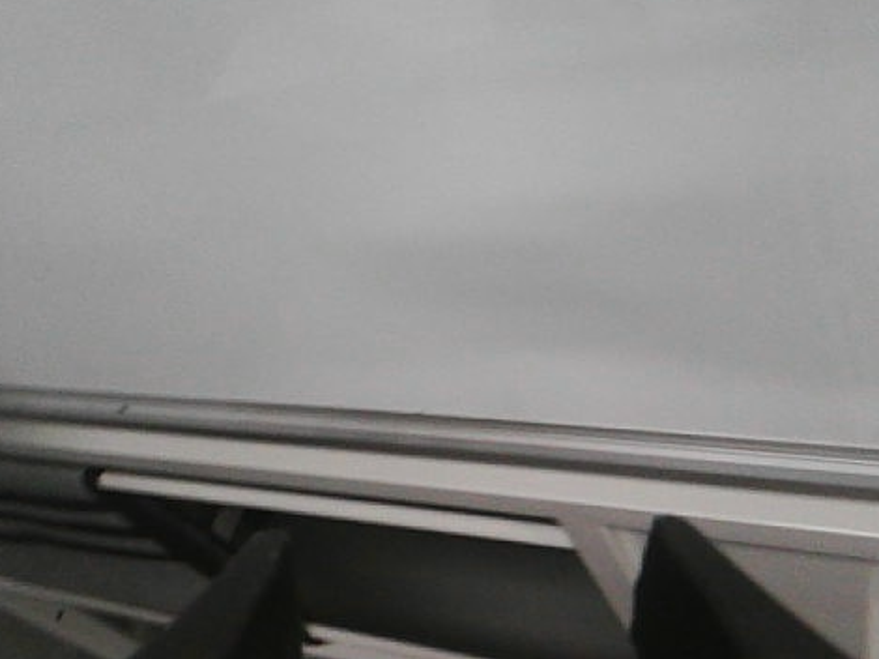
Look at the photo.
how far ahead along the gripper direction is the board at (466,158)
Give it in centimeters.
13.3 cm
